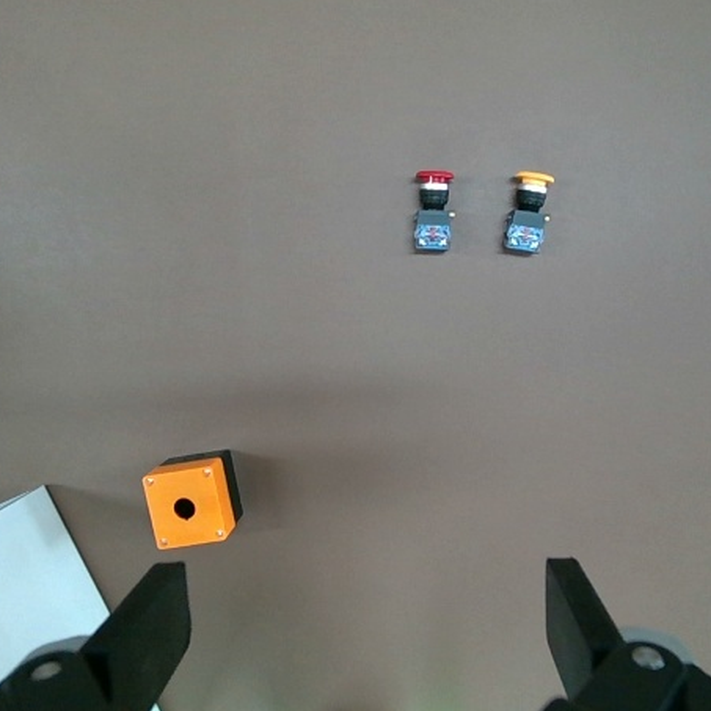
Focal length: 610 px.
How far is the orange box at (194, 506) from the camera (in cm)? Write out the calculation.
Physical size ≈ 8.8 cm
Endpoints: (184, 457), (202, 543)
Size in pixels = sqrt((202 - 184)^2 + (543 - 457)^2) = 88 px
Depth = focal length * physical size / size in pixels = 610 * 8.8 / 88 = 61.0 cm
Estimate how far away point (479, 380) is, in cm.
65.0
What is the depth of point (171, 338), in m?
0.647
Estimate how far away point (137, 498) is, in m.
0.669
